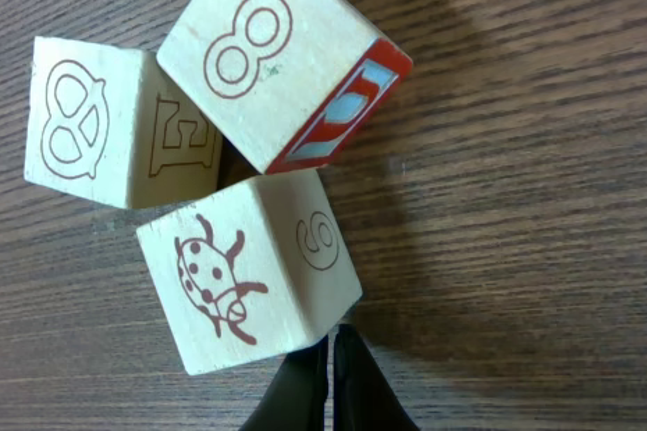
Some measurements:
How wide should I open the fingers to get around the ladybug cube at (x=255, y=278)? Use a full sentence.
The span of the ladybug cube at (x=255, y=278) from edge to edge is 0.038 m.
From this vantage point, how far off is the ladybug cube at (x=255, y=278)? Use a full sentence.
The camera is separated from the ladybug cube at (x=255, y=278) by 0.077 m.
